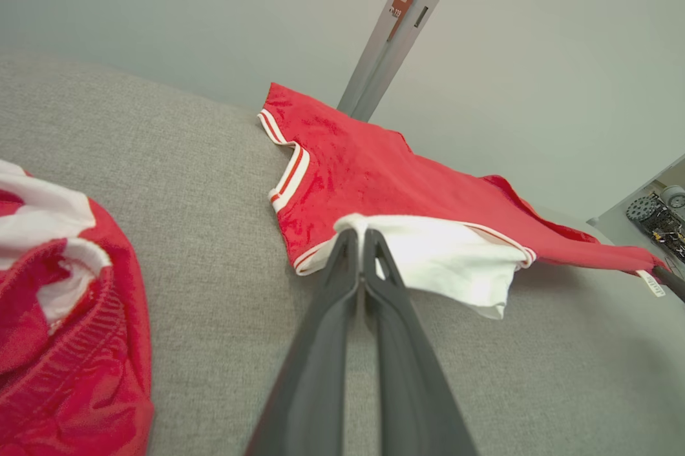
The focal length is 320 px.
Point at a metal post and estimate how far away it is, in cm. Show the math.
Pixel: (380, 57)
Endpoints: (367, 42), (402, 63)
Span in the image = √((402 - 367)² + (63 - 42)²) = 41 px
True span ≈ 7.8 cm
Distance = focal length · true span / span in the image = 320 · 7.8 / 41 = 60.9 cm
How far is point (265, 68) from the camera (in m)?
0.57
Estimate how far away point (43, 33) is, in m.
0.47
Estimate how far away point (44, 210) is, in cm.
14.2
